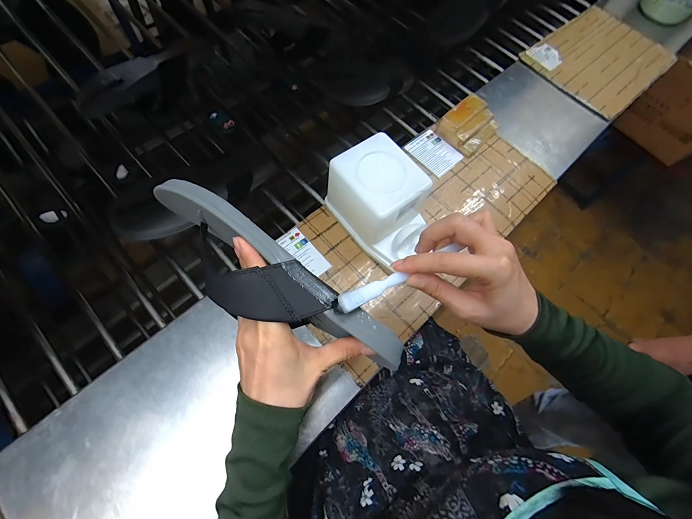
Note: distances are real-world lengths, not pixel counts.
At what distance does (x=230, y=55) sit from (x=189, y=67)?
0.291 meters

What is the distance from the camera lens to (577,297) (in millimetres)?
1394

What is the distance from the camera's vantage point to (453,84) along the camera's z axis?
70.2cm

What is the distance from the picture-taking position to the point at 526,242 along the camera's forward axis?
1490mm

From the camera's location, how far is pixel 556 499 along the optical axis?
19.3 cm

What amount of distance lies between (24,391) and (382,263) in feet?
2.445

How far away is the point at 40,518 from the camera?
319 millimetres

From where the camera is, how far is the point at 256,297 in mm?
229

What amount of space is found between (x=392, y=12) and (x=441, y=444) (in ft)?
3.195

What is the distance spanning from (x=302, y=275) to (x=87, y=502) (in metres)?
0.360

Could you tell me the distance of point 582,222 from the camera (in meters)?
1.596

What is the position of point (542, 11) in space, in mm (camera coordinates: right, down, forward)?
(559, -707, 866)

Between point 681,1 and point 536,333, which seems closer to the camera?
point 536,333

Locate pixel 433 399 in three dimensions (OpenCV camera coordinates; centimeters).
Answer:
(12.0, 19.4, 42.1)

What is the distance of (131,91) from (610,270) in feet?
6.184

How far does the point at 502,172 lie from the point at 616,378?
377 millimetres

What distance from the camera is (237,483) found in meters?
0.226

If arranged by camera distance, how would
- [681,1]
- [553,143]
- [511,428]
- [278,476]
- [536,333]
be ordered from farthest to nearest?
[681,1] > [553,143] > [511,428] > [536,333] > [278,476]

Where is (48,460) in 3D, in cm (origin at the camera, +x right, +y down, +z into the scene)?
(-33.2, 22.4, 33.9)

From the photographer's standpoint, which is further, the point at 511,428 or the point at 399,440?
the point at 511,428

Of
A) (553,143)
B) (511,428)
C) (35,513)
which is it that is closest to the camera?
(35,513)

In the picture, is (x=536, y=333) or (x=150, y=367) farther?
(x=150, y=367)

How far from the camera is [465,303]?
0.249 metres
